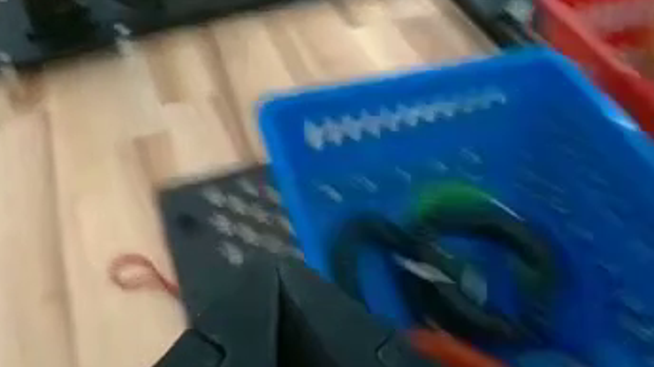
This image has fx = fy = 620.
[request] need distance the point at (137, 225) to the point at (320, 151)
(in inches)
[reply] approx. 9.0 inches
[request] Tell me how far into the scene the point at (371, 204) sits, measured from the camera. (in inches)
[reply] approx. 9.9 inches
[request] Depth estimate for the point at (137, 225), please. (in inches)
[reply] approx. 16.3 inches
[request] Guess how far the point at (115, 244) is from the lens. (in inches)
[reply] approx. 15.8 inches
